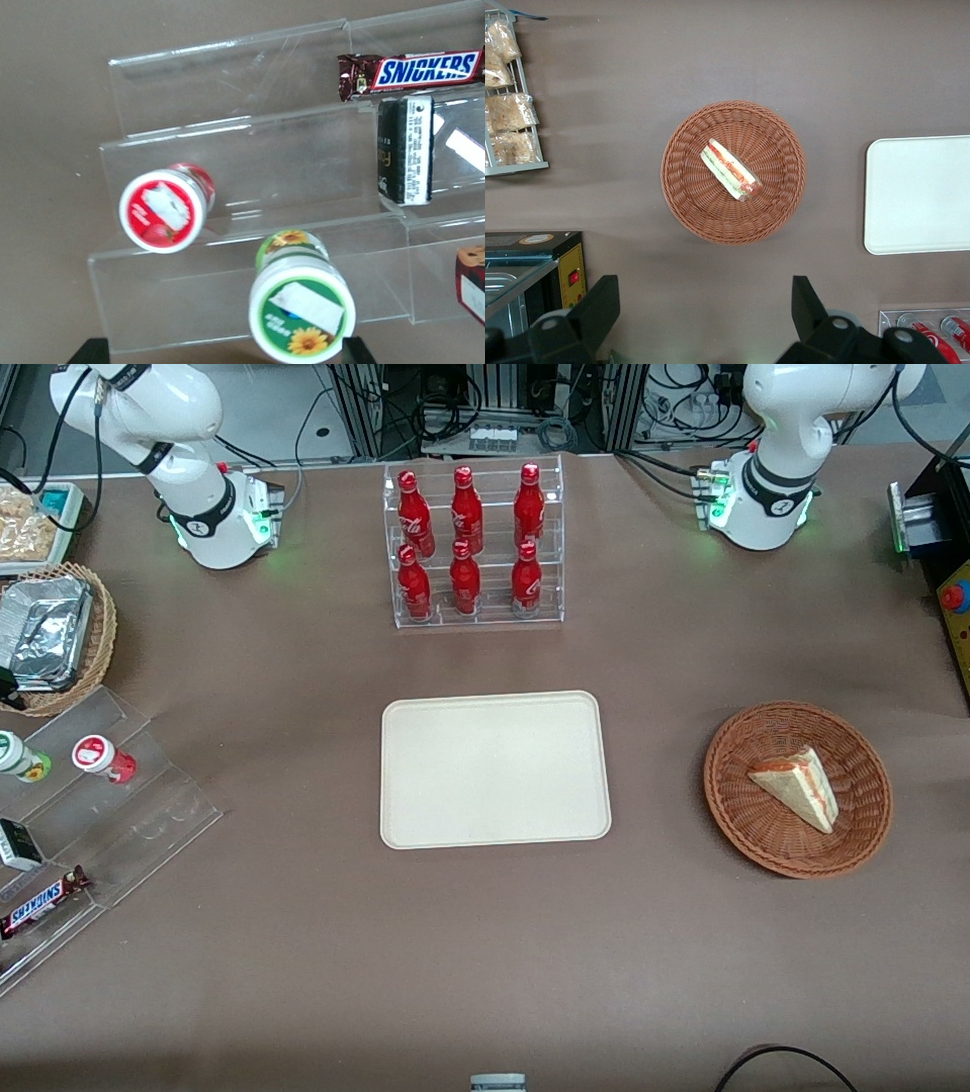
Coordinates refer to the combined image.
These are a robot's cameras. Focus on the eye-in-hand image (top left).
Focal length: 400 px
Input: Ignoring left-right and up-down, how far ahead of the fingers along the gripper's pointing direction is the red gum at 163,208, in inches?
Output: 4.2 in
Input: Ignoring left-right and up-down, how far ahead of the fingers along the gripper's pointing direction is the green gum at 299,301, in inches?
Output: 1.9 in
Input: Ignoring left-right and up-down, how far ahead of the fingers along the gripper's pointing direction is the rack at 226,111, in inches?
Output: 10.7 in
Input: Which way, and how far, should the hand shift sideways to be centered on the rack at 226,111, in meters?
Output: left 0.018 m
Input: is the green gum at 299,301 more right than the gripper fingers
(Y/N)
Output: Y
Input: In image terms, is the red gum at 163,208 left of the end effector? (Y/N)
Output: Y
